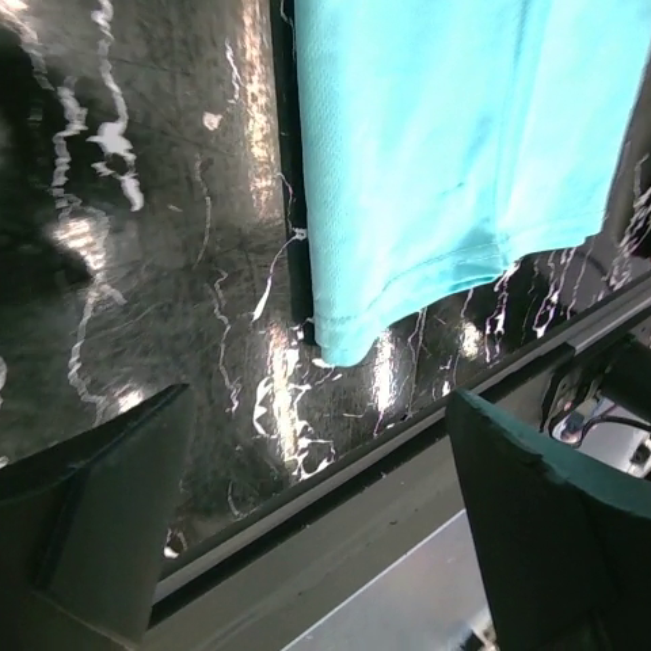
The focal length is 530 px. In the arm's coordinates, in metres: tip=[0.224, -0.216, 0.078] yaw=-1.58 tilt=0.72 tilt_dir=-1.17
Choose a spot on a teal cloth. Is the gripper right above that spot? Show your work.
Teal cloth: at (464, 122)
Going straight down, the gripper lands at: (203, 299)
Error right in the image ~ 0.121 m
Error up in the image ~ 0.048 m
Image right, in the arm's axes = (cos(yaw), sin(yaw)) = (cos(-1.58), sin(-1.58)) = (-0.009, -1.000)
Image up, in the arm's axes = (-sin(yaw), cos(yaw)) = (1.000, -0.009)
Move = error right * image right + error up * image up = 0.121 * (-0.009, -1.000) + 0.048 * (1.000, -0.009) = (0.047, -0.121) m
Goal = tip + move = (0.224, -0.216) + (0.047, -0.121) = (0.271, -0.337) m
Distance to move = sqrt(0.047**2 + (-0.121)**2) = 0.130 m
Lined up (within 0.02 m)? 0.130 >= 0.02, so no
